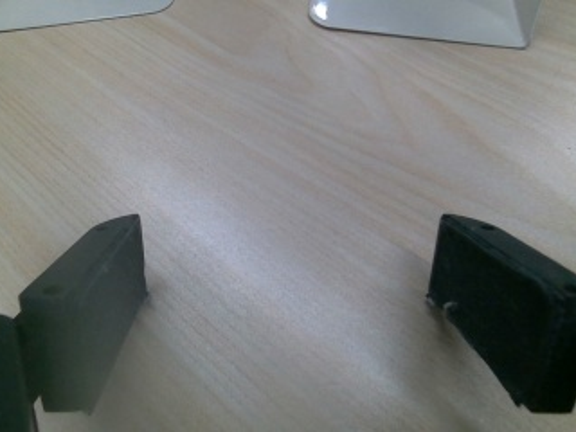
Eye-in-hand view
**Question:** distance from camera to the point at (15, 35) (cm)? Leave out the unit.
**Answer:** 14.6

**Question:** distance from camera to the point at (193, 107) (cm)? Leave out the unit.
**Answer:** 13.4

**Question:** distance from camera to the point at (350, 123) (cm)? Leave out the unit.
**Answer:** 13.5

**Question:** distance from camera to the point at (526, 188) (cm)? Leave out the unit.
**Answer:** 12.7

